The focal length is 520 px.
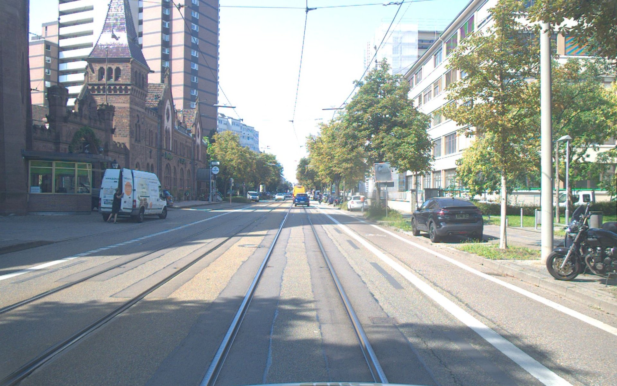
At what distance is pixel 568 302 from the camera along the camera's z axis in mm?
8276

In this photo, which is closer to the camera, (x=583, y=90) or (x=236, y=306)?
(x=236, y=306)

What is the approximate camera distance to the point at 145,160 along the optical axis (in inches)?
1872

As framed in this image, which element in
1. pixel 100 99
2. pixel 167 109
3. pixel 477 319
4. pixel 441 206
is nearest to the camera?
pixel 477 319

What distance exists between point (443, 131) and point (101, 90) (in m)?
41.3

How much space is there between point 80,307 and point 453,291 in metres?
5.80

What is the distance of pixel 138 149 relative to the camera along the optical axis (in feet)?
151

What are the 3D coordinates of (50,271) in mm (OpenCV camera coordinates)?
(-5219, 1533, 10302)

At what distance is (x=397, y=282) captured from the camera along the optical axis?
30.9 ft

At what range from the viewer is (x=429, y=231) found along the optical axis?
1928 centimetres

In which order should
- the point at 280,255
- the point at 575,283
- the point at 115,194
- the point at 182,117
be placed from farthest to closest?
the point at 182,117
the point at 115,194
the point at 280,255
the point at 575,283

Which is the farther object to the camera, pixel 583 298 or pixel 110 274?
pixel 110 274

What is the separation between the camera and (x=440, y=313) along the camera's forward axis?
6875mm

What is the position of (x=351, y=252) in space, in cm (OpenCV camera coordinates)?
(103, 165, 1421)

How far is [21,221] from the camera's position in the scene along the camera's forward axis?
80.4ft

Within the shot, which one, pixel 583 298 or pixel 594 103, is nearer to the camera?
pixel 583 298

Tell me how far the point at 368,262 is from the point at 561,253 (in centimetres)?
412

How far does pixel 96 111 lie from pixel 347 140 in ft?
75.0

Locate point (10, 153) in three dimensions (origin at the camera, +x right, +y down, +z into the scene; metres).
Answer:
(-14.99, -1.70, 25.64)

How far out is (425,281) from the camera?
9559mm

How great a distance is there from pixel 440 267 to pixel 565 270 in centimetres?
277

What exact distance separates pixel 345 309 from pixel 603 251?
16.8ft

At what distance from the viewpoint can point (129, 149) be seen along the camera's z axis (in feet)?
145
